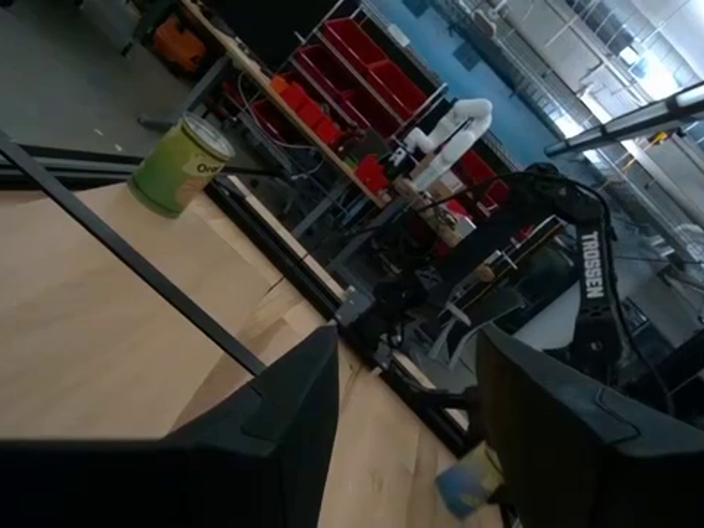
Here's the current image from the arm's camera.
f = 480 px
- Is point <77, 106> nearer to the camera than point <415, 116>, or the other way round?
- point <77, 106>
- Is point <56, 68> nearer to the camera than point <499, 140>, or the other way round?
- point <56, 68>
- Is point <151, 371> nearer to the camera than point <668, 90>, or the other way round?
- point <151, 371>
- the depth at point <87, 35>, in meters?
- 3.20 metres
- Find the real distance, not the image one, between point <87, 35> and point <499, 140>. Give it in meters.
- 3.15 metres
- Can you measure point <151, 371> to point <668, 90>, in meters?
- 3.37 metres
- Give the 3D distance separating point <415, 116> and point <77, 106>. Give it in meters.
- 2.19 metres
